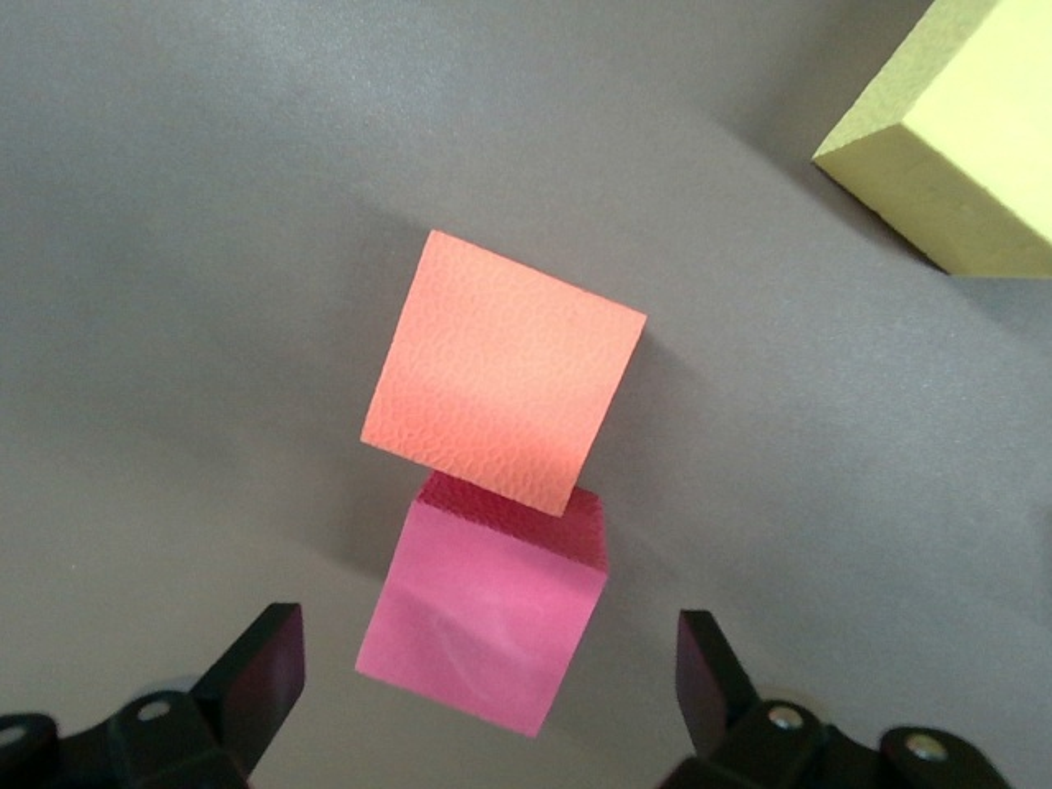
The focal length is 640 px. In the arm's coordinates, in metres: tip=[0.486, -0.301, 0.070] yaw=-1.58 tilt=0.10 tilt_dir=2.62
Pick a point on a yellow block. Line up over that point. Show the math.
Yellow block: at (941, 147)
Where the gripper would land: (498, 604)
Error right in the image ~ 0.111 m
Error up in the image ~ 0.122 m
Image right, in the arm's axes = (cos(yaw), sin(yaw)) = (cos(-1.58), sin(-1.58)) = (-0.009, -1.000)
Image up, in the arm's axes = (-sin(yaw), cos(yaw)) = (1.000, -0.009)
Move = error right * image right + error up * image up = 0.111 * (-0.009, -1.000) + 0.122 * (1.000, -0.009) = (0.121, -0.112) m
Target = tip + move = (0.486, -0.301) + (0.121, -0.112) = (0.607, -0.413) m
Length of the move = sqrt(0.121**2 + (-0.112)**2) = 0.165 m
Lined up already (within 0.02 m)? 0.165 >= 0.02, so no
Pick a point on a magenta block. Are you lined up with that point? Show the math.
Magenta block: at (495, 582)
Where the gripper would land: (498, 604)
Error right in the image ~ -0.001 m
Error up in the image ~ 0.007 m
Image right, in the arm's axes = (cos(yaw), sin(yaw)) = (cos(-1.58), sin(-1.58)) = (-0.009, -1.000)
Image up, in the arm's axes = (-sin(yaw), cos(yaw)) = (1.000, -0.009)
Move = error right * image right + error up * image up = -0.001 * (-0.009, -1.000) + 0.007 * (1.000, -0.009) = (0.007, 0.001) m
Target = tip + move = (0.486, -0.301) + (0.007, 0.001) = (0.493, -0.300) m
Length of the move = sqrt(0.007**2 + 0.001**2) = 0.007 m
Lined up (within 0.02 m)? 0.007 < 0.02, so yes
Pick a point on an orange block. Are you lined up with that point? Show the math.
Orange block: at (505, 362)
Where the gripper would land: (498, 604)
Error right in the image ~ 0.004 m
Error up in the image ~ 0.070 m
Image right, in the arm's axes = (cos(yaw), sin(yaw)) = (cos(-1.58), sin(-1.58)) = (-0.009, -1.000)
Image up, in the arm's axes = (-sin(yaw), cos(yaw)) = (1.000, -0.009)
Move = error right * image right + error up * image up = 0.004 * (-0.009, -1.000) + 0.070 * (1.000, -0.009) = (0.070, -0.005) m
Target = tip + move = (0.486, -0.301) + (0.070, -0.005) = (0.556, -0.306) m
Length of the move = sqrt(0.070**2 + (-0.005)**2) = 0.070 m
Lined up (within 0.02 m)? 0.070 >= 0.02, so no
